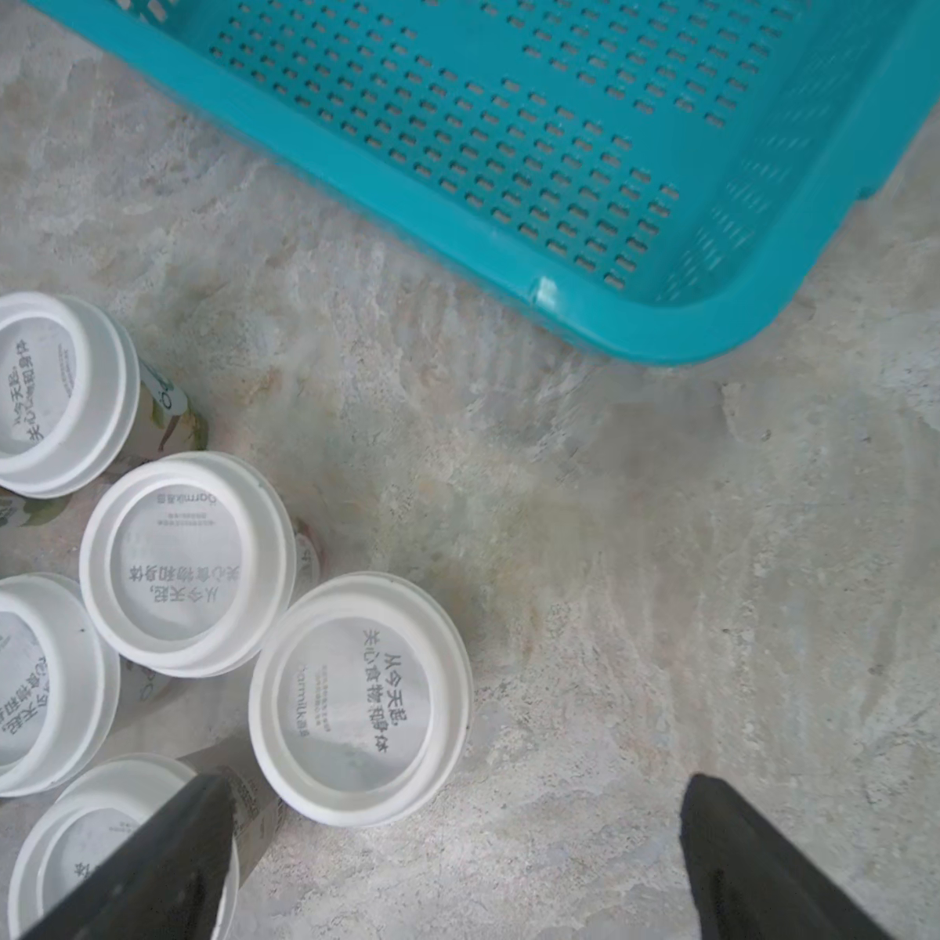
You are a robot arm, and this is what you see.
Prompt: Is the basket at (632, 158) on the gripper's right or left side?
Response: right

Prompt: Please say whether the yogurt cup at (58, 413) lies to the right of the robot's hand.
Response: no

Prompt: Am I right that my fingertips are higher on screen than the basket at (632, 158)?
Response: no

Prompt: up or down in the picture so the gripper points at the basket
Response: up

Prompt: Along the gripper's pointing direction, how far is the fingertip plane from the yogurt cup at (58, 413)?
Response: 12.2 cm

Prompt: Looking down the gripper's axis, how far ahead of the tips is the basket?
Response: 22.2 cm

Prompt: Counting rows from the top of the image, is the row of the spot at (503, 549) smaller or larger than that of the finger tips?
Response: smaller

